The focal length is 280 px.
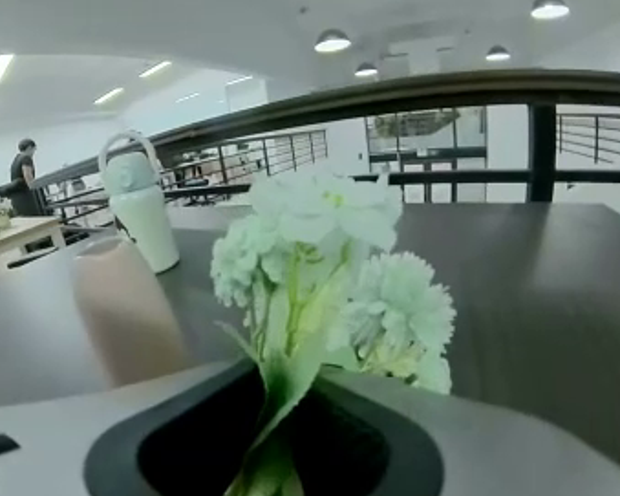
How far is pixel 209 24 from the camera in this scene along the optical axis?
112.65 inches

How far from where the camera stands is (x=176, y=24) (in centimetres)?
245.5

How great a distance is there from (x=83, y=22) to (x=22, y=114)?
4.468m

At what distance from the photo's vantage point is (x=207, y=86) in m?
5.004

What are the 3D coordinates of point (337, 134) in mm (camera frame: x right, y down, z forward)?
(845, -3252, 7607)

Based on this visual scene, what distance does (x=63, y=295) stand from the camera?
354 millimetres

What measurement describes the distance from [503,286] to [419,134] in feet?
25.959

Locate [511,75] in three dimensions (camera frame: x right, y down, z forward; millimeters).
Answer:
(450, -357, 477)

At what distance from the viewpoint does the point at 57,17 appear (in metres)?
1.325

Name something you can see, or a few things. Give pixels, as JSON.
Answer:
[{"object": "vase", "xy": [128, 308]}, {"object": "flowers", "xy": [326, 264]}]

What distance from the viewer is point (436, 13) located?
4147 millimetres

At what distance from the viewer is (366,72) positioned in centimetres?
548.0

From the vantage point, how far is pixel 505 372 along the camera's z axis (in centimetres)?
19.8

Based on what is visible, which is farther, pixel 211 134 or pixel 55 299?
pixel 211 134

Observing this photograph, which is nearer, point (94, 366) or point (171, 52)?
point (94, 366)

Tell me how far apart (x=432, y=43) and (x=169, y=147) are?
6.460 meters

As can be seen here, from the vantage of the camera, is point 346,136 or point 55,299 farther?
point 346,136

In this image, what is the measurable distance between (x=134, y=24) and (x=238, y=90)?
123.71 inches
